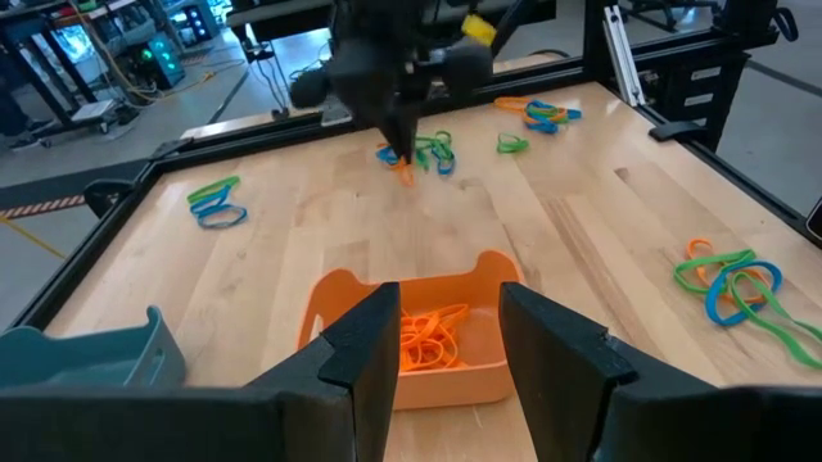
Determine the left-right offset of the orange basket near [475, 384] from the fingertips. 1.1 inches to the right
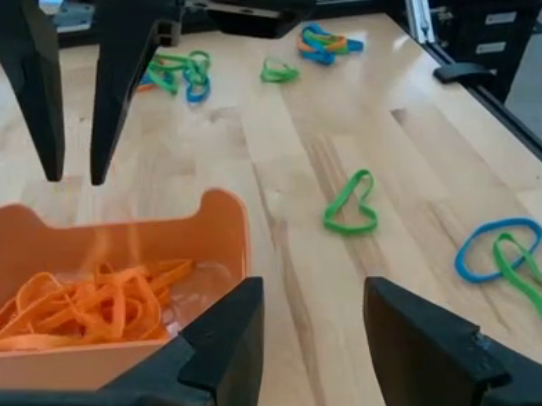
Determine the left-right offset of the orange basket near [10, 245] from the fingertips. 6.5 inches to the left
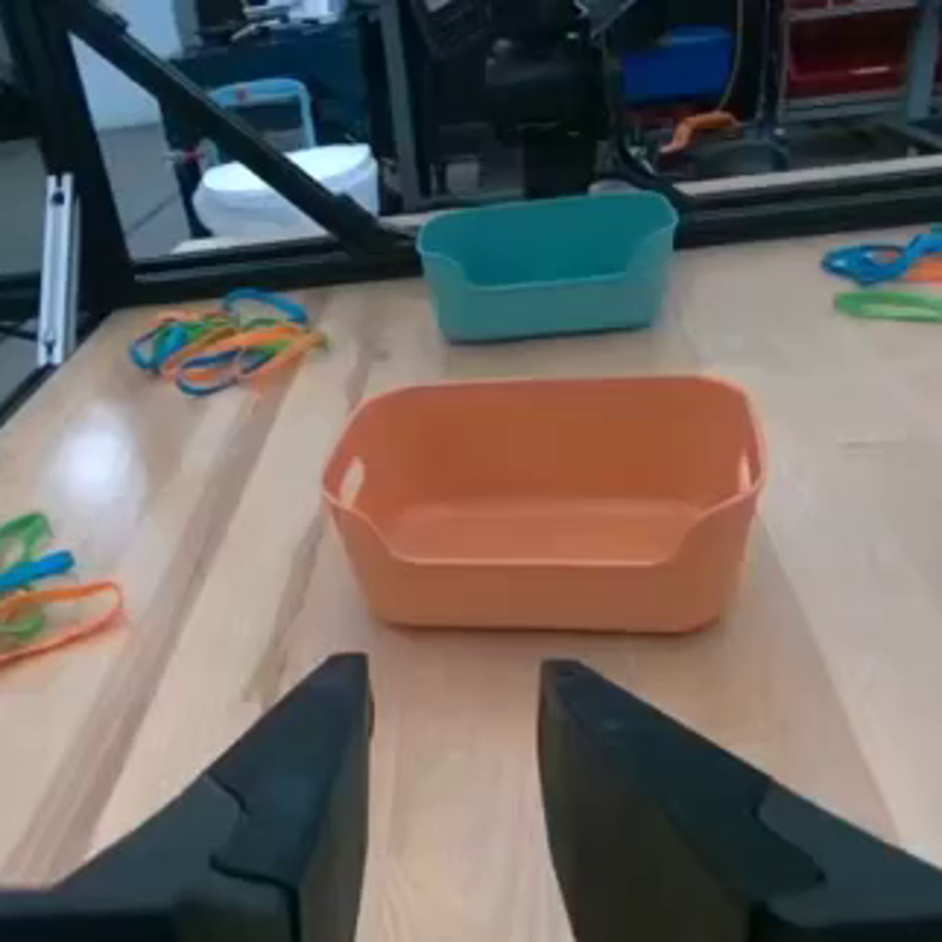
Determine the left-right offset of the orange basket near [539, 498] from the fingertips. 2.4 inches to the right
